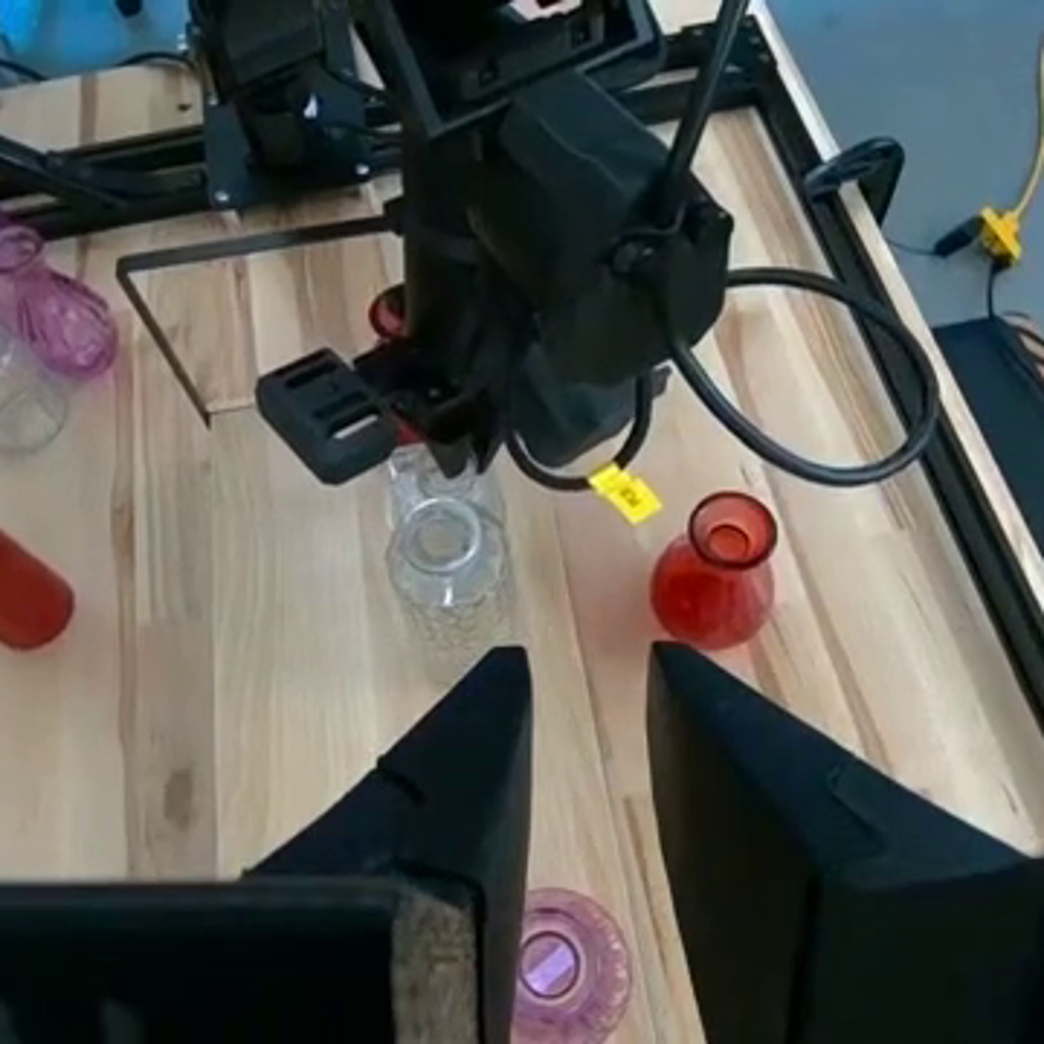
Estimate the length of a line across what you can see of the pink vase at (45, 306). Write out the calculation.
Actual span ~ 4.7 cm
Edges: (20, 331), (72, 280)
Span in pixels = sqrt((72 - 20)**2 + (331 - 280)**2) = 73 px
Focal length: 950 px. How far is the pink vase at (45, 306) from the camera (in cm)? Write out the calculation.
Depth = focal length * actual span / span in pixels = 950 * 4.7 / 73 = 61.2 cm
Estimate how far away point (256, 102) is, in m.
0.666
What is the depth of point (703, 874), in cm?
8.3
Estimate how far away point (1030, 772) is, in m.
0.503
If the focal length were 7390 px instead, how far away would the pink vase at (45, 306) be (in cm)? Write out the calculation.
Depth = focal length * actual span / span in pixels = 7390 * 4.7 / 73 = 475.8 cm
